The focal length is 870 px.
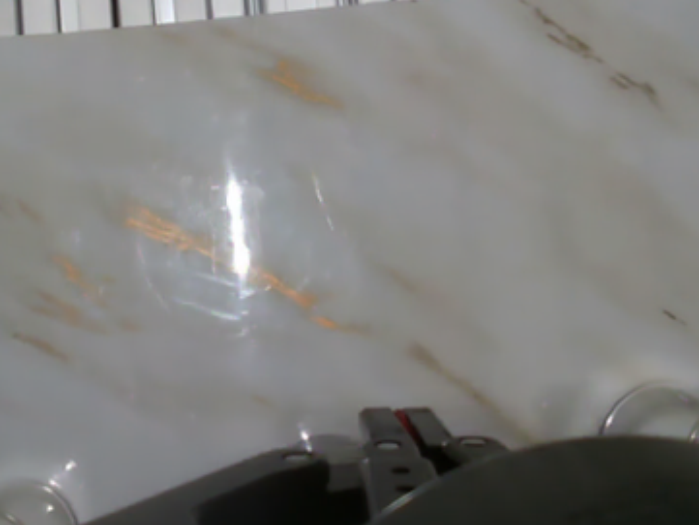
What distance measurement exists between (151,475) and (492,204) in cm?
20.3

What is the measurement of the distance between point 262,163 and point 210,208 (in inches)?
1.29

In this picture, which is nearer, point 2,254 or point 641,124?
point 2,254

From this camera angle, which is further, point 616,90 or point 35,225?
point 616,90

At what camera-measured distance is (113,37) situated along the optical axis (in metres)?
0.412

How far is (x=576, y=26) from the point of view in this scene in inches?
17.15

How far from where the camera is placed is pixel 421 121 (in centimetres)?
42.4

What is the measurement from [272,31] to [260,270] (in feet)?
0.380

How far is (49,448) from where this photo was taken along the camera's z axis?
39.3cm

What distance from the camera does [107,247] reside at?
0.404 m

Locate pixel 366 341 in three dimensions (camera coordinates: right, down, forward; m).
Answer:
(0.008, 0.037, 0.413)

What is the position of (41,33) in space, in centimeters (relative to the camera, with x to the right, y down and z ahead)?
(-14.8, -11.1, 40.9)

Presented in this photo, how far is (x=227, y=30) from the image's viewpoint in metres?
0.418

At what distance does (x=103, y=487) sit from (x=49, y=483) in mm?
25

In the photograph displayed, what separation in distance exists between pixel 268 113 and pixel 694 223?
0.207 metres

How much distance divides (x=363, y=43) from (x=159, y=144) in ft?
0.360

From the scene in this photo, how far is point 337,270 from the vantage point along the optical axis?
0.414 m

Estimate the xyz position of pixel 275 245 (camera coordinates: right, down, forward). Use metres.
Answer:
(-0.035, -0.008, 0.412)

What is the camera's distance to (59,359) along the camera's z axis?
397 mm

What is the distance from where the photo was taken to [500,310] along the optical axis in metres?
0.420
